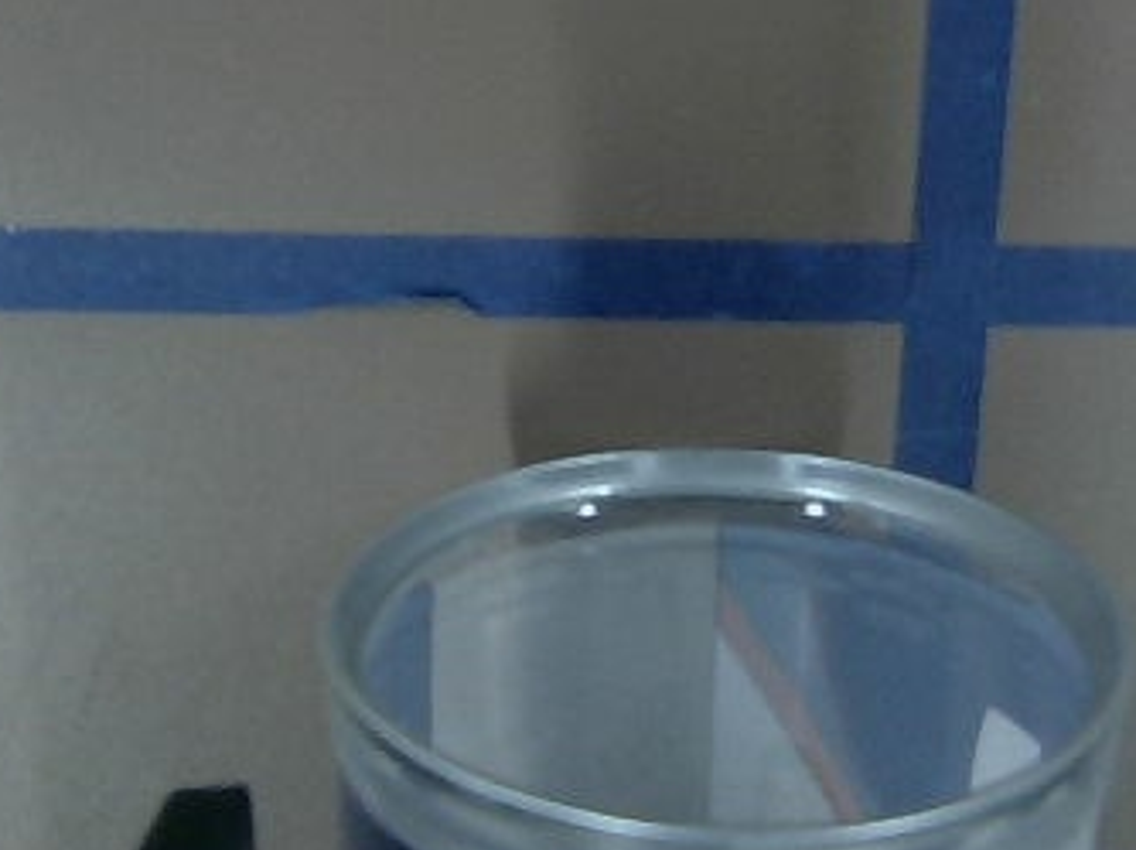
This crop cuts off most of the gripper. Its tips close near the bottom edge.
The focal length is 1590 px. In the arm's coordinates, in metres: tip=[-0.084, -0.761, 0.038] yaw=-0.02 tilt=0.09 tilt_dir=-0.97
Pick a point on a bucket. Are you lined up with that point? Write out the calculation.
Bucket: at (721, 735)
Going straight down, the gripper lands at: (694, 664)
Gap right in the picture ≈ 0.003 m
Gap up in the picture ≈ -0.010 m
Picture right, in the arm's axes = (cos(yaw), sin(yaw)) = (cos(-0.02), sin(-0.02)) = (1.000, -0.020)
Picture up, in the arm's axes = (-sin(yaw), cos(yaw)) = (0.020, 1.000)
Move = gap right × picture right + gap up × picture up = 0.003 × (1.000, -0.020) + (-0.010) × (0.020, 1.000) = (0.003, -0.010) m
Goal = tip + move = (-0.084, -0.761) + (0.003, -0.010) = (-0.081, -0.771) m
Length of the move = √(0.003² + (-0.010)²) = 0.010 m
Lined up (within 0.02 m)? 0.010 < 0.02, so yes
